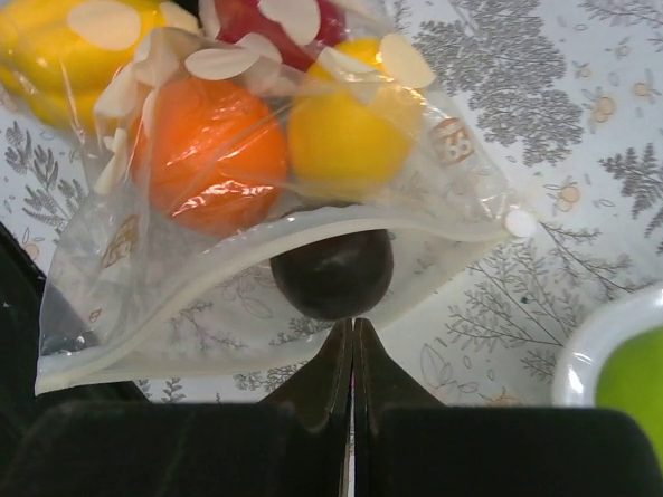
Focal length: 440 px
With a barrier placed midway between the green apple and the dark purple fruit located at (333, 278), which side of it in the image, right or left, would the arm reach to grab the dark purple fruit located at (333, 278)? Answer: left
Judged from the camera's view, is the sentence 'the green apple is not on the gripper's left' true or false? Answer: true
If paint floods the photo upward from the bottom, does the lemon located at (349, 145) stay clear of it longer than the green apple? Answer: yes
